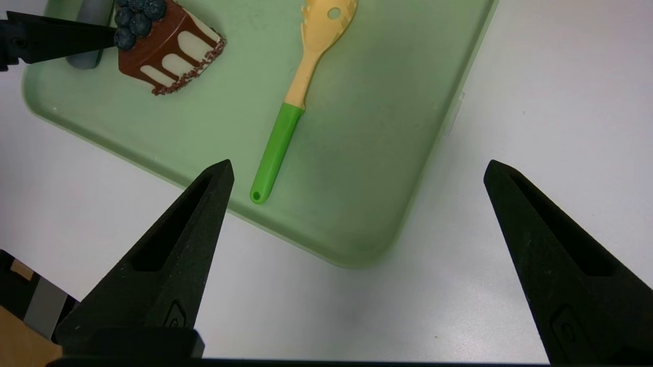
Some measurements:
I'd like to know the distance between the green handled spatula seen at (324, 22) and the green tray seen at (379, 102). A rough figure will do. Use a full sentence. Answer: Going straight from the green handled spatula seen at (324, 22) to the green tray seen at (379, 102) covers 0.07 metres.
